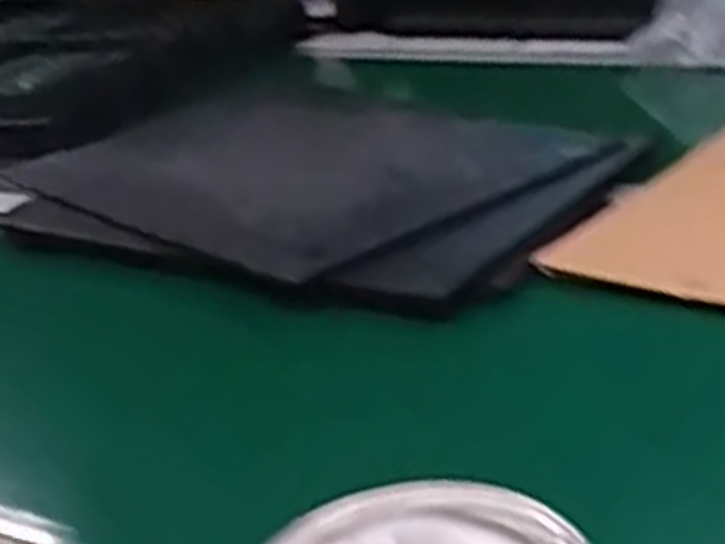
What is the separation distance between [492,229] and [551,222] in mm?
50

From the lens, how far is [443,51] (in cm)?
160.5

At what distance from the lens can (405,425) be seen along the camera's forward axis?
3.016 ft

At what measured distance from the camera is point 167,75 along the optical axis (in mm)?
1500

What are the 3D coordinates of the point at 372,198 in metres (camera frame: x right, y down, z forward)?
(0.009, -0.057, 0.986)

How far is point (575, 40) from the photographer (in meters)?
1.457

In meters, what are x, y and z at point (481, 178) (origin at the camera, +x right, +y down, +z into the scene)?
(0.099, -0.076, 1.007)

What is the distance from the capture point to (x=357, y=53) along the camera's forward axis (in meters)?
1.720

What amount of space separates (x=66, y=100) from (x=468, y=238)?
0.579m

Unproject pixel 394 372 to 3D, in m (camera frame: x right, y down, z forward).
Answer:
(0.025, 0.078, 0.924)

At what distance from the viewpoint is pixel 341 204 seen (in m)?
0.984

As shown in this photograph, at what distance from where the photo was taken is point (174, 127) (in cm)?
143.8

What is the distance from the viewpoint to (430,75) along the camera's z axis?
5.502 ft

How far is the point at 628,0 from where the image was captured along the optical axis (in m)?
1.496
